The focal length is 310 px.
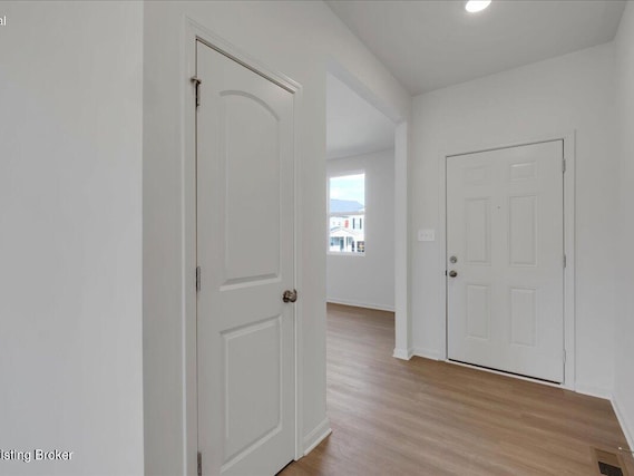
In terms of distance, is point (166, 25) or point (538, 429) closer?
point (166, 25)

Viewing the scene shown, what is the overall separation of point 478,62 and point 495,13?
63cm

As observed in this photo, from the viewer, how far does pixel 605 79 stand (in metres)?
2.51

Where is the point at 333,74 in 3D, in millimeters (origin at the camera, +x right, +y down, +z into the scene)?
(119, -1208, 2263)

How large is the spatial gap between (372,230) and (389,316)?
1528 mm

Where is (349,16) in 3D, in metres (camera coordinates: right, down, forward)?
(0.22, -1.54, 2.13)

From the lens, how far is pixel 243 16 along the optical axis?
4.63 ft

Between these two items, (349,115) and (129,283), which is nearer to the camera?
(129,283)

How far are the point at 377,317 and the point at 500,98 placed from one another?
3.39 metres

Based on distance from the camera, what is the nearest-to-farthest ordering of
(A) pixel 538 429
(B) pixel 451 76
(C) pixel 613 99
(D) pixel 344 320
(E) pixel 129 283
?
(E) pixel 129 283 → (A) pixel 538 429 → (C) pixel 613 99 → (B) pixel 451 76 → (D) pixel 344 320

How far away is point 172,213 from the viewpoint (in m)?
1.11

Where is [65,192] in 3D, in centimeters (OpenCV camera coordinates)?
(-79, -14, 92)

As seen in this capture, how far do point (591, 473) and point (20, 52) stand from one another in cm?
303

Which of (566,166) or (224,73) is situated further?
(566,166)

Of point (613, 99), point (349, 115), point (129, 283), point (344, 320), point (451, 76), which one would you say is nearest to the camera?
point (129, 283)

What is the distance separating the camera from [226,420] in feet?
4.38

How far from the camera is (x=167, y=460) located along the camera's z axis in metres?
1.08

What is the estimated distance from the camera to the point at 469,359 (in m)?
3.05

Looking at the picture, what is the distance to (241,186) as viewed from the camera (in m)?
1.40

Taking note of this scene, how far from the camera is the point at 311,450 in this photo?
180 cm

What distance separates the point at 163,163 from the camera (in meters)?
1.08

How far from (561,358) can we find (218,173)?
10.2ft

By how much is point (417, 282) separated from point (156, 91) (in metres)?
2.98
